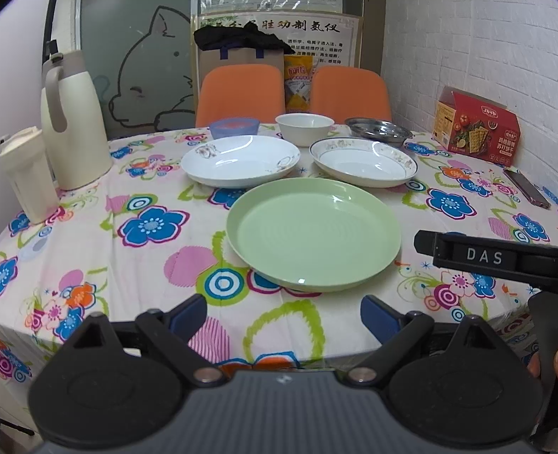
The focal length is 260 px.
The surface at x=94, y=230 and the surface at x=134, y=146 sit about 32.9 centimetres from each other.
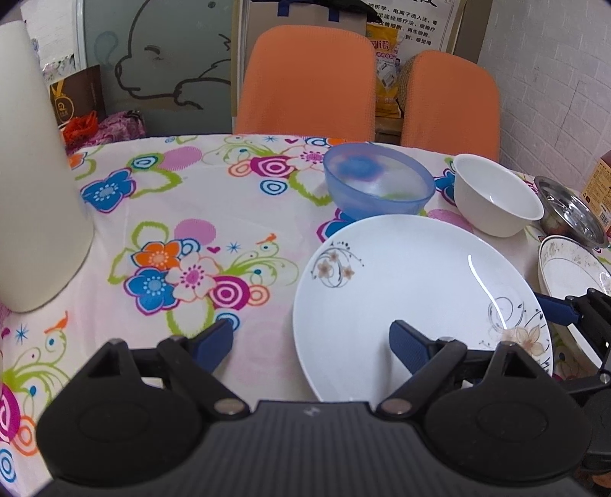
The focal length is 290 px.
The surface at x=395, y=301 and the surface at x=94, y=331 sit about 20.8 centimetres from each other.
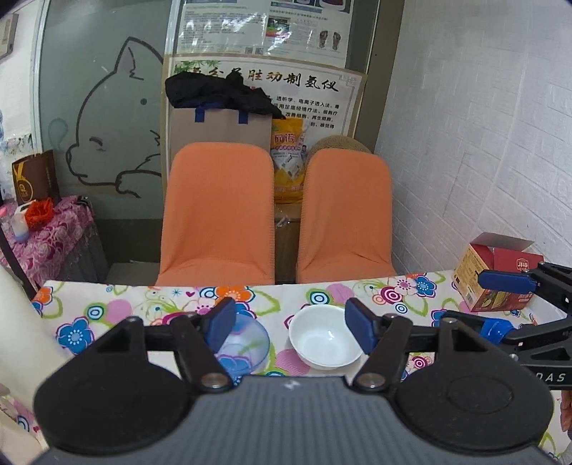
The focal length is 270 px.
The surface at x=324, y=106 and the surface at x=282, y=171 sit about 39.3 centimetres from each other.
